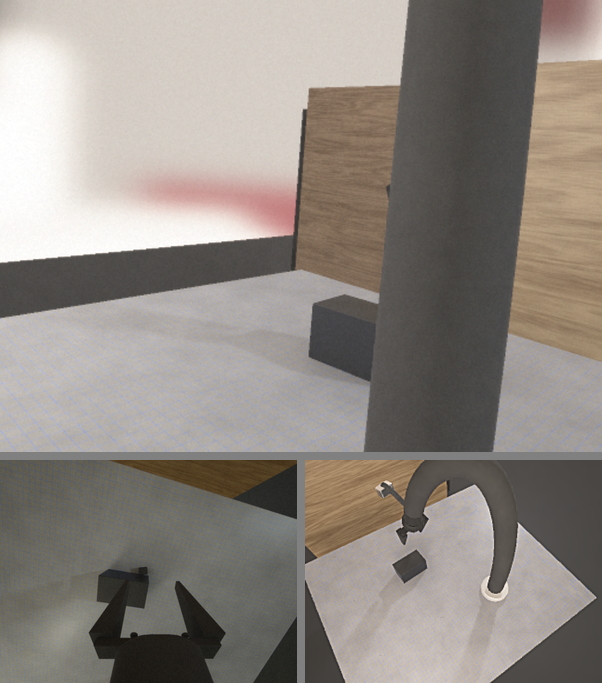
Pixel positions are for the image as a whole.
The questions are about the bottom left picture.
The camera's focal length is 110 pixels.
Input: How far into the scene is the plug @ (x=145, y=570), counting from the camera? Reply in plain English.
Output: Seen from the camera, the plug @ (x=145, y=570) lies at a depth of 248 millimetres.
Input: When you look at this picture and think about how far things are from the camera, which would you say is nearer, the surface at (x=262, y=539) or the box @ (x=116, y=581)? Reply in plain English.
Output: In the depth comparison of the surface at (x=262, y=539) and the box @ (x=116, y=581), the closer one is the box @ (x=116, y=581).
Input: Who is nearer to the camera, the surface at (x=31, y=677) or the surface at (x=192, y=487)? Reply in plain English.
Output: Between the surface at (x=31, y=677) and the surface at (x=192, y=487), the one that comes first in depth is the surface at (x=192, y=487).
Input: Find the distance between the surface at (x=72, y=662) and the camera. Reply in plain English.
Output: In camera coordinates, the surface at (x=72, y=662) has a depth of 326 millimetres.
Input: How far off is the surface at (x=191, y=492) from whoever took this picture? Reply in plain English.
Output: The image puts the surface at (x=191, y=492) at a depth of 225 millimetres.
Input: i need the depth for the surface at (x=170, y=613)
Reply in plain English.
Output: The camera sees the surface at (x=170, y=613) at a depth of 290 millimetres.
